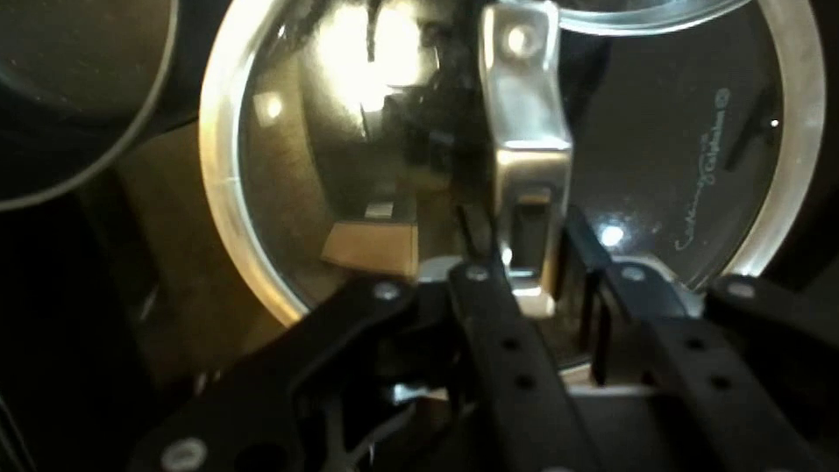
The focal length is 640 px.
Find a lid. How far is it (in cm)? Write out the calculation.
Location: (388, 82)
Opposite edges: (201, 115), (821, 115)
Span in pixels = 821 − 201 = 620 px
True span ≈ 17.1 cm
Distance = focal length × true span ÷ span in pixels = 640 × 17.1 ÷ 620 = 17.7 cm
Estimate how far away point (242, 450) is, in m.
0.08
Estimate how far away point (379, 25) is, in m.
0.17
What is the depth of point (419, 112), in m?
0.18
